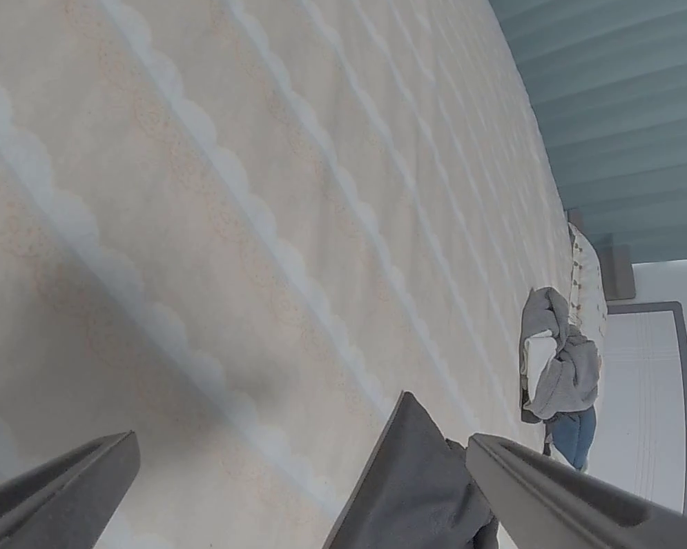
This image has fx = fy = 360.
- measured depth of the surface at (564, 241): 45.0 inches
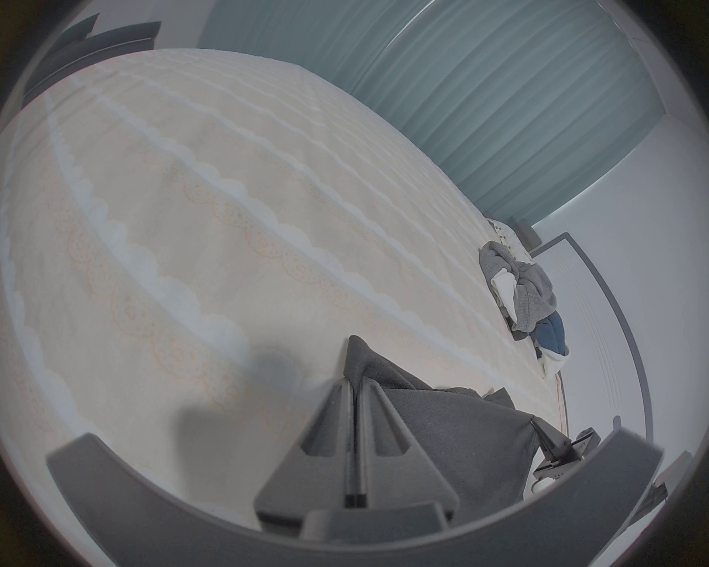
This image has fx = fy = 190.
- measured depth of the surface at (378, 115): 30.4 inches
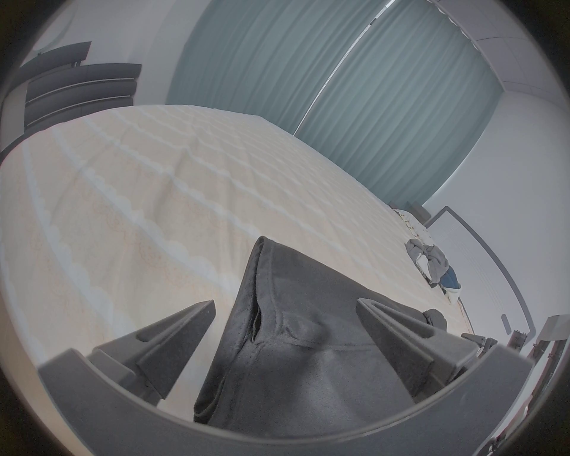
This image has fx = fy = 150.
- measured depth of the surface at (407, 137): 44.5 inches
